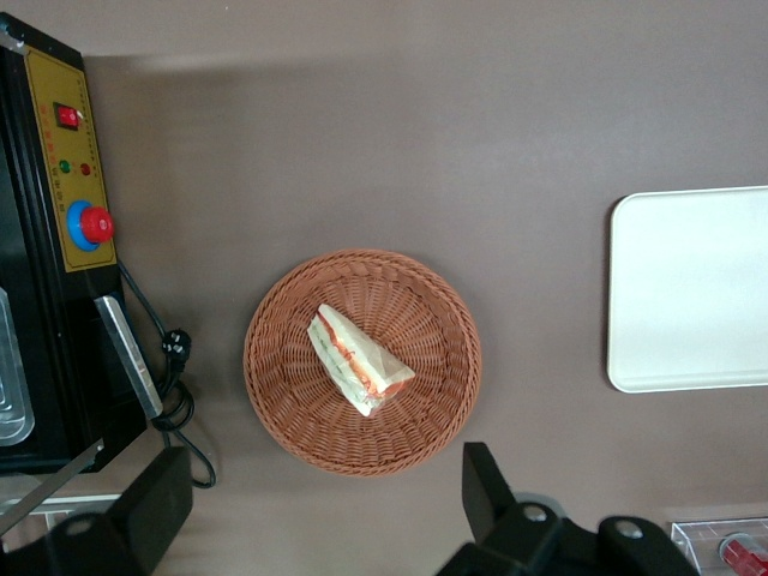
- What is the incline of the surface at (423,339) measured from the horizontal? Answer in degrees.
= 2
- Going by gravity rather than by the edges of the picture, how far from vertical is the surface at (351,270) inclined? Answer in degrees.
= 38
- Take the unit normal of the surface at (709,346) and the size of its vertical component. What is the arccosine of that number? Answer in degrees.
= 0
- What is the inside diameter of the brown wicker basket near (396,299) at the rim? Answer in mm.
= 277
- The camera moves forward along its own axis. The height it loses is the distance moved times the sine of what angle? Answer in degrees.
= 81
